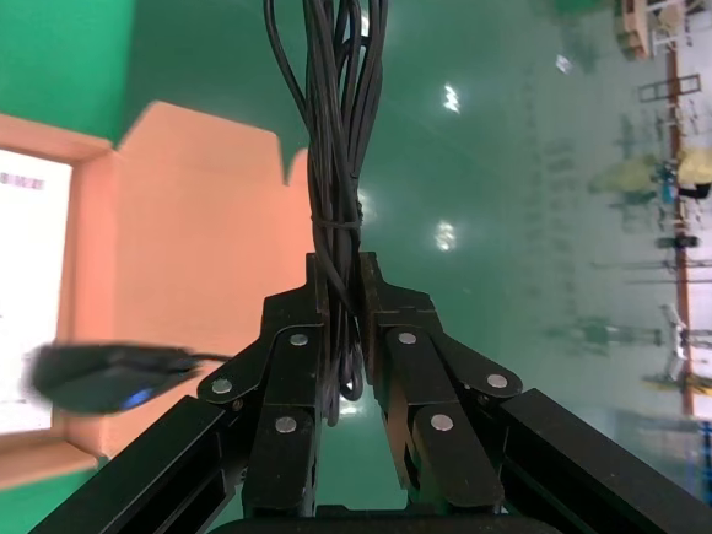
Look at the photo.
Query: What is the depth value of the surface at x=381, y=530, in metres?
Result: It's 0.066 metres away.
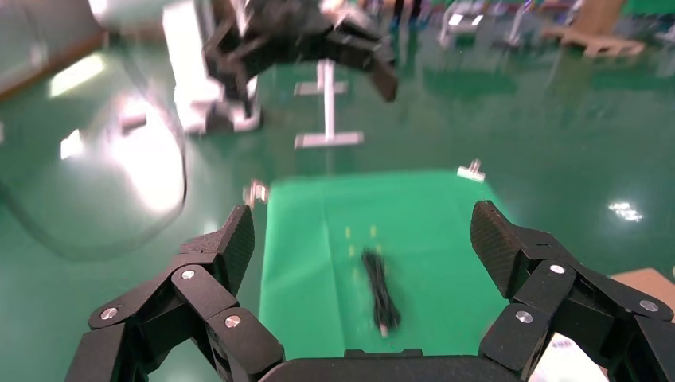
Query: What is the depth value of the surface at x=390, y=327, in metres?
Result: It's 0.564 metres away.
